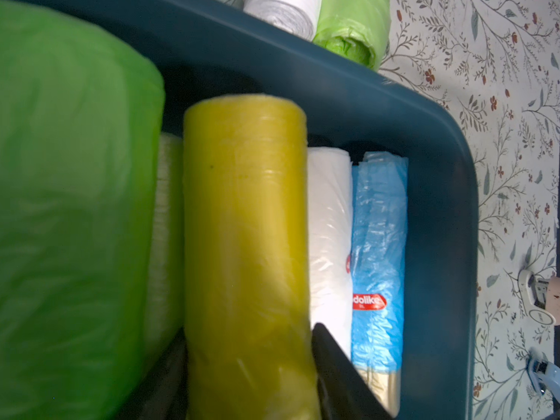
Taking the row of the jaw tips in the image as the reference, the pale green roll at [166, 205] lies above it.
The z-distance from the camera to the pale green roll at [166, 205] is 9.0cm.
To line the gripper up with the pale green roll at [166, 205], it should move 3.0cm left and 4.4cm up.
